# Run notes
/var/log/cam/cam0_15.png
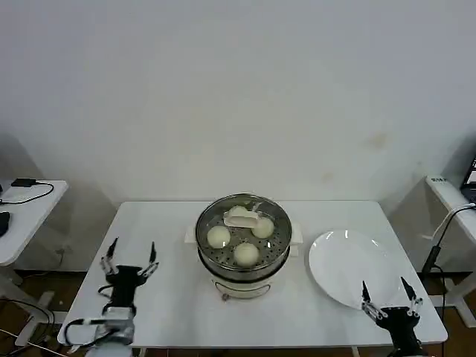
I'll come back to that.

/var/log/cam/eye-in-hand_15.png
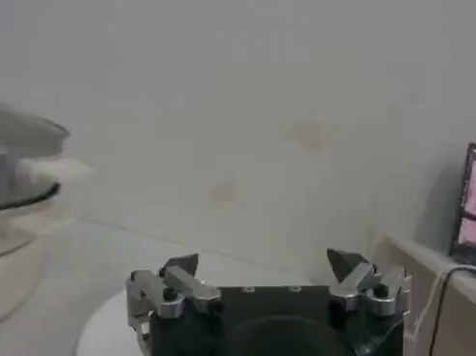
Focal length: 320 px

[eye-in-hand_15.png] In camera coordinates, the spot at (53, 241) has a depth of 0.575 m.
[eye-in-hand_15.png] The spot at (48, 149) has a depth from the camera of 0.350 m.
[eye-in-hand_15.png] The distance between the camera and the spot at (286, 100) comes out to 0.690 m.
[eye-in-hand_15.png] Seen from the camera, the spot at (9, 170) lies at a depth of 0.305 m.
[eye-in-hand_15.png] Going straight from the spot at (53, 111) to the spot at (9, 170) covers 0.416 m.
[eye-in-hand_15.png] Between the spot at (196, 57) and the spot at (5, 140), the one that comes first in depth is the spot at (5, 140).
